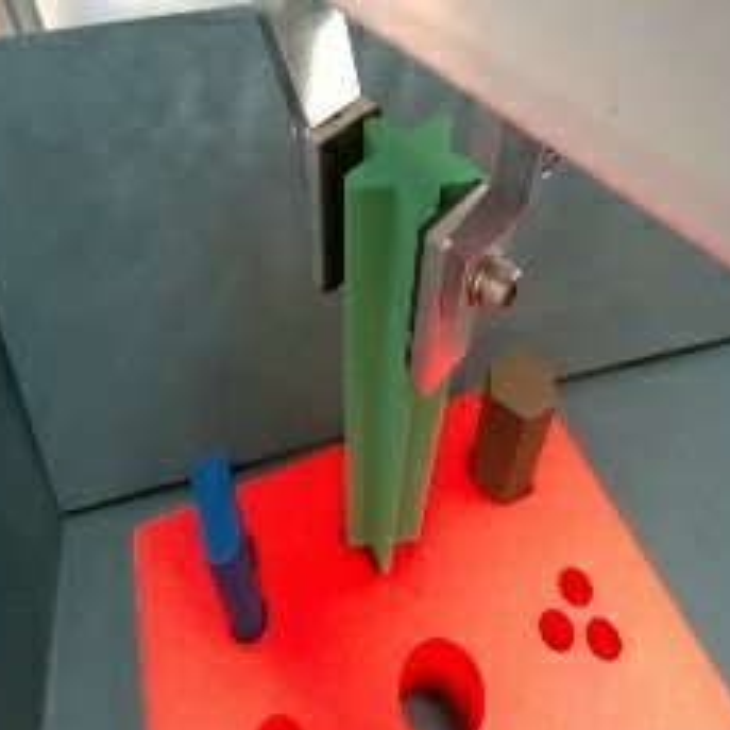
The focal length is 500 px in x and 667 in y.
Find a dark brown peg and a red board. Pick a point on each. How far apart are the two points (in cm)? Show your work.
Dark brown peg: pixel (518, 409), depth ≈ 21.8 cm
Red board: pixel (584, 690), depth ≈ 20.9 cm
Offset across the image ≈ 9.2 cm
Depth offset = 21.8 − 20.9 = 0.9 cm
Total distance = √(offset across the image² + depth offset²) = √(9.2² + 0.9²) = 9.2 cm
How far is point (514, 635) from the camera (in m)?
0.221
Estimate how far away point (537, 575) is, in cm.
23.5
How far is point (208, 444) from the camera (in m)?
0.317
